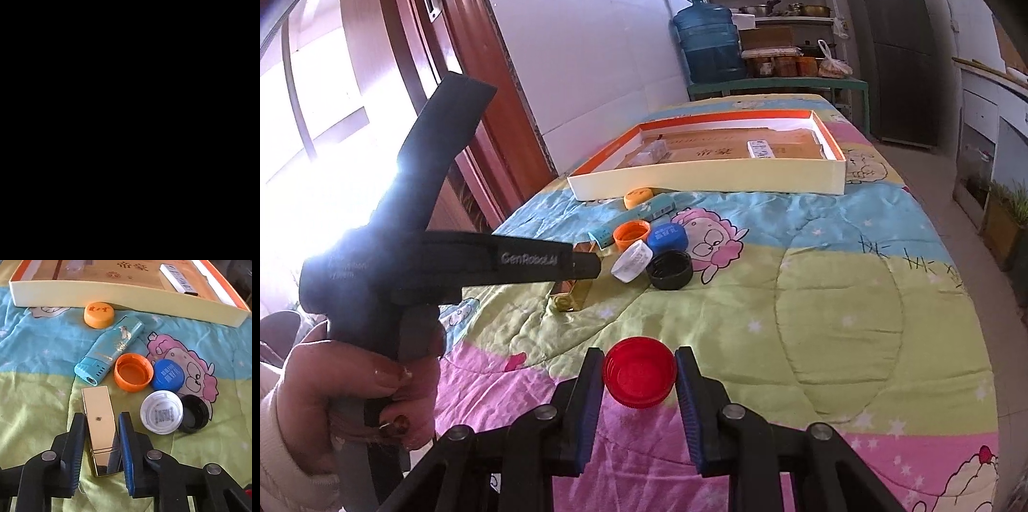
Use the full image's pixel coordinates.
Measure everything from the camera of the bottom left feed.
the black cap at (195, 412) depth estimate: 136 millimetres.
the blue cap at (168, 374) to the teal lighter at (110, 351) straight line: 51 millimetres.
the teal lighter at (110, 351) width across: 25 millimetres.
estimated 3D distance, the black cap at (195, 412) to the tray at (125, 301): 129 millimetres.
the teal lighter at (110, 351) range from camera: 158 millimetres.
